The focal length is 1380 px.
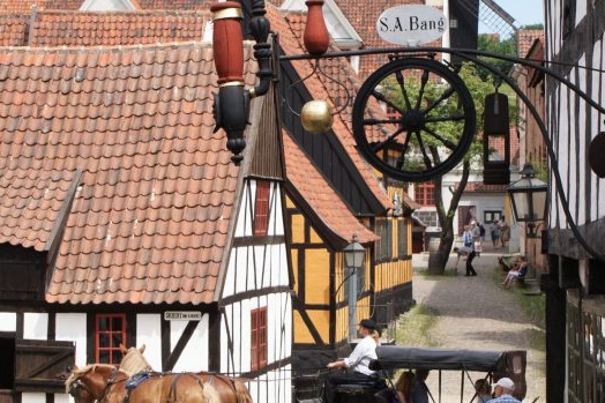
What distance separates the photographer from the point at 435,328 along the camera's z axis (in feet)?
109

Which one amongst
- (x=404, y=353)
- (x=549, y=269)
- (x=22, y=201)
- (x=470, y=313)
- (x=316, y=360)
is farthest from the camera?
(x=470, y=313)

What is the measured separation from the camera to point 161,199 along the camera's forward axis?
20697 mm

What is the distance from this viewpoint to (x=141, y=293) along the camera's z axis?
763 inches

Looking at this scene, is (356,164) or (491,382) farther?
(356,164)

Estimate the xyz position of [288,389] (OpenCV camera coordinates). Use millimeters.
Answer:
(-239, 3111, 22848)

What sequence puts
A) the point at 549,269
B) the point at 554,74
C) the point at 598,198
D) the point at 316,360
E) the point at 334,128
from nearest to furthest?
the point at 554,74 < the point at 598,198 < the point at 549,269 < the point at 316,360 < the point at 334,128

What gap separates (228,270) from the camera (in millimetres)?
19826

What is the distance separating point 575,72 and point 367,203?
22640 millimetres

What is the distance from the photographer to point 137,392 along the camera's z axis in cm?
1780

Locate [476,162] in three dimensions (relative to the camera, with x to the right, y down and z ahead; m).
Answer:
(7.58, -1.71, 60.24)

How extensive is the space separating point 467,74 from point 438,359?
32820 millimetres

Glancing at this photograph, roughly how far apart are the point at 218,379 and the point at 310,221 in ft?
27.7

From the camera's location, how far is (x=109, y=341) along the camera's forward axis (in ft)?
65.4

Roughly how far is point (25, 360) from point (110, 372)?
2200mm

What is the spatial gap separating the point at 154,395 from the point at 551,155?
11821mm

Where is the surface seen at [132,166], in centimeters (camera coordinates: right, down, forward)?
(-260, -53, 2126)

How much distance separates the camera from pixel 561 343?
11.8 meters

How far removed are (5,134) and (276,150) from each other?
438cm

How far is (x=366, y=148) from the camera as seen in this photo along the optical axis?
7.36m

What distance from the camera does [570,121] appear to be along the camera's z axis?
9.62 metres

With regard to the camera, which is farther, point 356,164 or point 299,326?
point 356,164

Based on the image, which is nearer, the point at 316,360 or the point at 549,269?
the point at 549,269
